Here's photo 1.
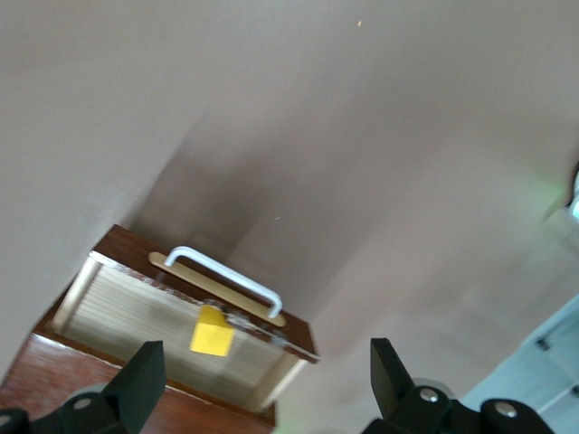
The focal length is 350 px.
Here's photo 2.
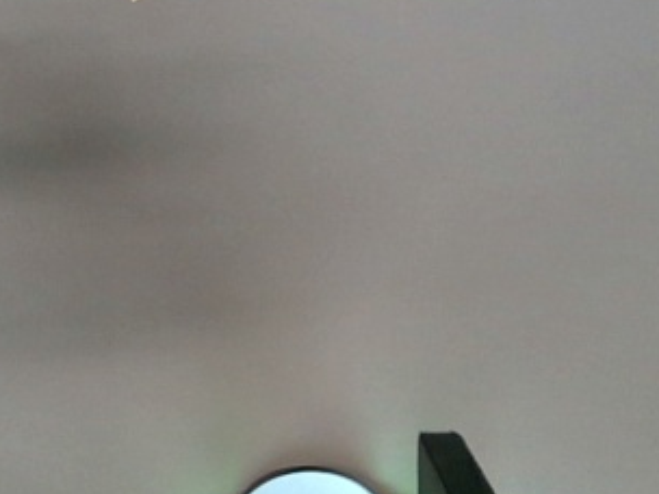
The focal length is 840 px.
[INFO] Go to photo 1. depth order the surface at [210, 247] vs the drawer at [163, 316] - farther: the surface at [210, 247]
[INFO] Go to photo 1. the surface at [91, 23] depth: 45.7cm
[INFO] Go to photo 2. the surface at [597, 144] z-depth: 69.1cm
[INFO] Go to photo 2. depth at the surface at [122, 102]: 64.5cm
